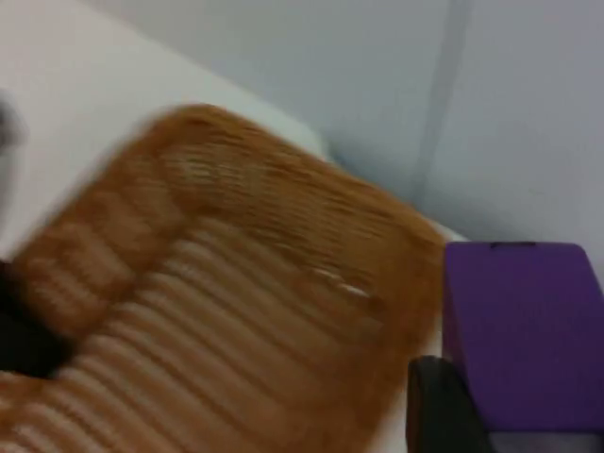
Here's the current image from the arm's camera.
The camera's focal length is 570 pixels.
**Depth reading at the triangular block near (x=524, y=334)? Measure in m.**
0.105 m.

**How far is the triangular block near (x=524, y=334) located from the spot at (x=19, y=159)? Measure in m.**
0.656 m.

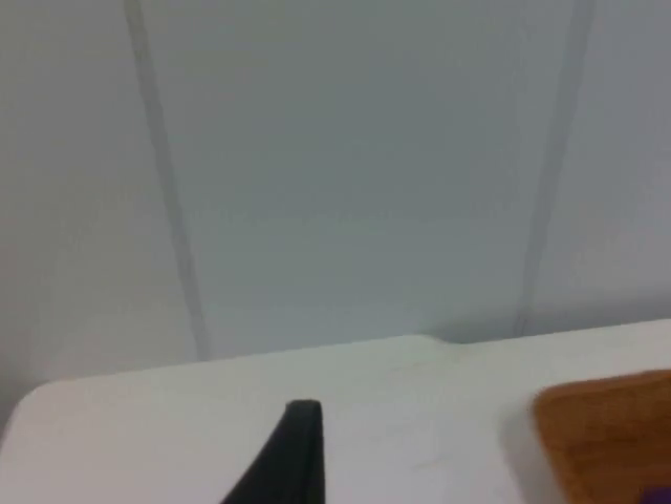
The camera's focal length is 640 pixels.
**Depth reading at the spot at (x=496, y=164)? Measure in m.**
0.678 m.

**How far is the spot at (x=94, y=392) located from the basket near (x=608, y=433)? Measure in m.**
0.560 m.

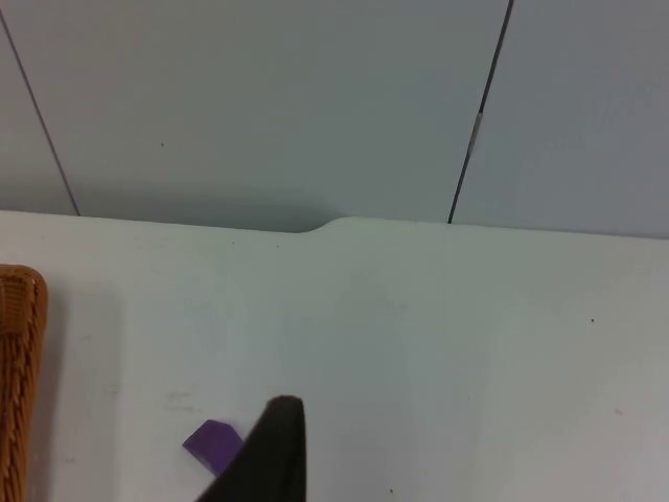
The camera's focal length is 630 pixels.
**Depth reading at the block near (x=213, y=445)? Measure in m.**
0.493 m.

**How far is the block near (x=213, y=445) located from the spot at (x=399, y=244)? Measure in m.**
0.285 m.

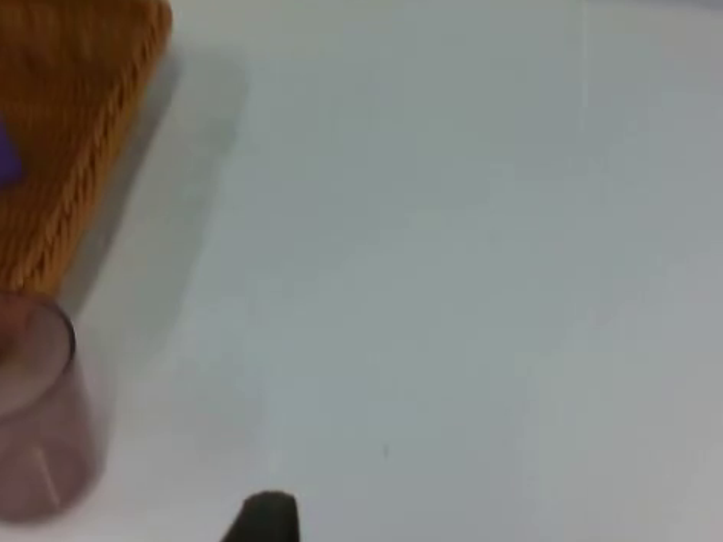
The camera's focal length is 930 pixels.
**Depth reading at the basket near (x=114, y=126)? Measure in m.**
0.519 m.

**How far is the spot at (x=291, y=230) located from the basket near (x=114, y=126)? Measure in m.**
0.115 m.

